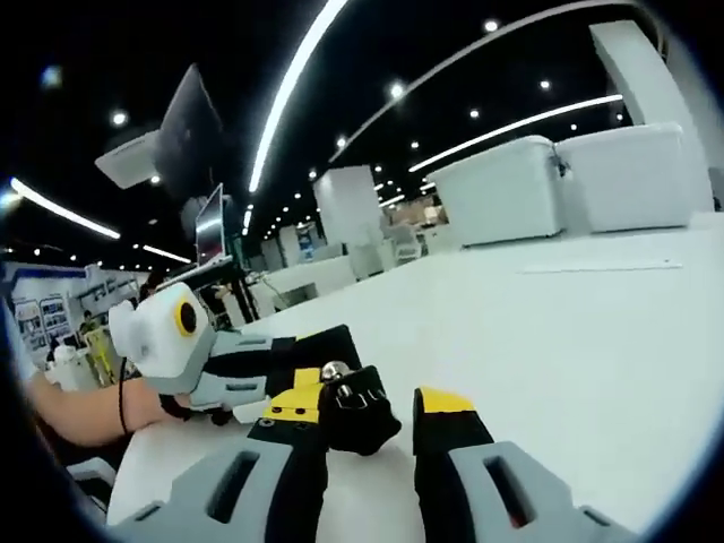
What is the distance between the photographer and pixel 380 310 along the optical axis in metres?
0.40

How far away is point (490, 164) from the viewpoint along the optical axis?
1.808 feet

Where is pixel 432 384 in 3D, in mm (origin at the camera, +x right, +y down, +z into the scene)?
(47, 87, 169)

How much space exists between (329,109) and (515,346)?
140.96 inches

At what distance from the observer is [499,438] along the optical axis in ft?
0.31

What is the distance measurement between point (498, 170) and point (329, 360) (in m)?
0.63

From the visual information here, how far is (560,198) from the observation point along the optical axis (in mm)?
502

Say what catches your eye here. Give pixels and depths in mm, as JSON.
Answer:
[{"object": "black knob", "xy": [356, 407], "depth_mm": 97}]

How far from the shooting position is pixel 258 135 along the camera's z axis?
2.61 meters

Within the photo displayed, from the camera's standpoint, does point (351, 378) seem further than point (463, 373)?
No

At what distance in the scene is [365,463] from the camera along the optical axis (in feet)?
0.36

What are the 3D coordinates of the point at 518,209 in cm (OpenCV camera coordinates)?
(39.9, -17.3, 55.1)

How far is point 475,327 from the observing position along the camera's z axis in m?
0.23

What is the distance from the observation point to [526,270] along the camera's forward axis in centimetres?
34.7

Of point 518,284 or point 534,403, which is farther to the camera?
point 518,284

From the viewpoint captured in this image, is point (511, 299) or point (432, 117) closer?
point (511, 299)

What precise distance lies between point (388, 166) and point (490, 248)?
4.73 meters

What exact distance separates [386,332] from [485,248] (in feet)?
1.73
